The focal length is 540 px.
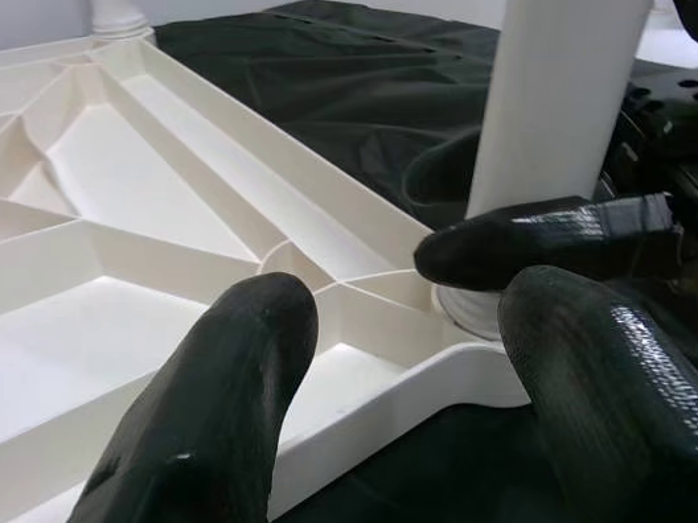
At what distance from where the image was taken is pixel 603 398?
0.209ft

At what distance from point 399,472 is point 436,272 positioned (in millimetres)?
59

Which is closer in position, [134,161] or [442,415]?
[442,415]

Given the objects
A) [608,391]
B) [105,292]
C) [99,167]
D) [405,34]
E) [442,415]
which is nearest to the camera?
[608,391]

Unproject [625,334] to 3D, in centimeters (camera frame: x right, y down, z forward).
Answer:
(3.6, 0.9, 6.7)

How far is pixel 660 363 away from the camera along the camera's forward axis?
62 mm

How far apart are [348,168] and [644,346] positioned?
0.814 feet

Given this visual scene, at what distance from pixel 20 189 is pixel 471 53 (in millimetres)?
376

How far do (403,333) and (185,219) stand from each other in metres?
0.132

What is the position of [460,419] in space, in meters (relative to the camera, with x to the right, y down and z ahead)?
(0.036, 0.050, 0.168)

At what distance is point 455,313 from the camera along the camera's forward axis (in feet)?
0.561

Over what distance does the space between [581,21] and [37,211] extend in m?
0.210

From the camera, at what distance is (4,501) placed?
0.137m

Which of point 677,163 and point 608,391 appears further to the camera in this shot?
point 677,163

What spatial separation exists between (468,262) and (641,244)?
4.6 cm

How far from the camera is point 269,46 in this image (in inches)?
19.56

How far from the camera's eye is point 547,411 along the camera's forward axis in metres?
0.080

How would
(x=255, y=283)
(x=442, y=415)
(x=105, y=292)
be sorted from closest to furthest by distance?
(x=255, y=283), (x=442, y=415), (x=105, y=292)

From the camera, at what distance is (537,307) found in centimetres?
8.6

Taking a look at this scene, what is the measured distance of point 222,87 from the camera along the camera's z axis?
410mm

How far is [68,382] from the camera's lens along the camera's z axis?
177mm

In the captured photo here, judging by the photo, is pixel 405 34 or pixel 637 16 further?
pixel 405 34

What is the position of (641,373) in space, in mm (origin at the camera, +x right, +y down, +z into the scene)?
(35, 13, 62)
